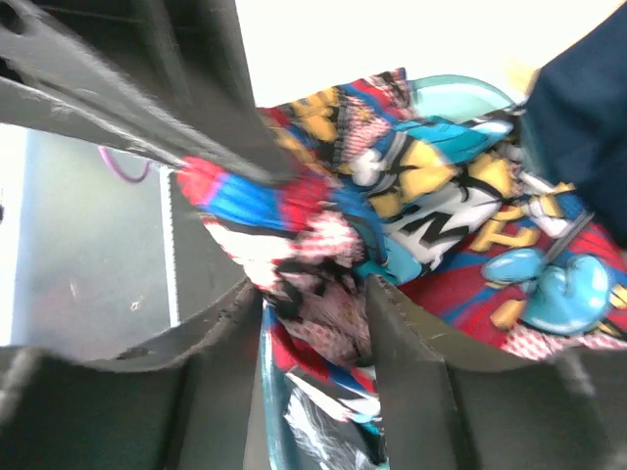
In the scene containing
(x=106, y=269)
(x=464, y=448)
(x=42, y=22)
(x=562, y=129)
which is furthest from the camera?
(x=106, y=269)

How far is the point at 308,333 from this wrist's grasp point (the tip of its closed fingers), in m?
0.024

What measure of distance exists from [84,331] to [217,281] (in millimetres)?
233

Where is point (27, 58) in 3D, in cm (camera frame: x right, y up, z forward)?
(-7.9, 4.7, 10.3)

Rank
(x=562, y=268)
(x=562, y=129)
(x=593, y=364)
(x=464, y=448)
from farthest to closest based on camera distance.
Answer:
(x=562, y=129)
(x=562, y=268)
(x=464, y=448)
(x=593, y=364)

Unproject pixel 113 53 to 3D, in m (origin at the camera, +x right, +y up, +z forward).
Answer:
(-0.058, 0.050, 0.107)

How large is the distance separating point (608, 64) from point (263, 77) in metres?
0.396

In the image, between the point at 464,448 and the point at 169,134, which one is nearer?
the point at 464,448

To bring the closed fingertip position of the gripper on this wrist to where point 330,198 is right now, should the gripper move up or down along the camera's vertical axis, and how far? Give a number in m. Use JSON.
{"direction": "up", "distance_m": 0.028}

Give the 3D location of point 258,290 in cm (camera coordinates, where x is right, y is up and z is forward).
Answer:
(-2.0, -2.0, 12.9)

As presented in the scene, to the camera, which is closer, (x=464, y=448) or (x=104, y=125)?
(x=464, y=448)

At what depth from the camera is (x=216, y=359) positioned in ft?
0.263

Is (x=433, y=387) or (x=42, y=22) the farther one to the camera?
(x=42, y=22)

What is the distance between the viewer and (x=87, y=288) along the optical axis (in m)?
0.560

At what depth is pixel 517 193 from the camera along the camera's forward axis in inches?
10.05

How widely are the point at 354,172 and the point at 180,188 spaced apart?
16.03 inches

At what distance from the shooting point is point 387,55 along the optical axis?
0.462m

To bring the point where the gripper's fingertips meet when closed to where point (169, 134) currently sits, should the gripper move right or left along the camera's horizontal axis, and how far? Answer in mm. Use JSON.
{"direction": "left", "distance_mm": 42}

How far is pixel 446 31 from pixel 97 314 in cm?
58.4

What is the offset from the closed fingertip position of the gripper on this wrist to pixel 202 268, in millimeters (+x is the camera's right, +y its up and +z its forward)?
(-146, -29, 336)

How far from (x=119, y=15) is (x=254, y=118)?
5.2 centimetres

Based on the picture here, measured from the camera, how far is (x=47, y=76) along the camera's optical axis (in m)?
0.106

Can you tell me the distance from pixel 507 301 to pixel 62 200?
0.698 metres

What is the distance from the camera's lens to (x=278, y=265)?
118mm

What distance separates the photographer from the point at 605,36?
0.310 metres

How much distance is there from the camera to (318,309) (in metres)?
0.131

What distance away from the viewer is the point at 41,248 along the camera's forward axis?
63.4 centimetres
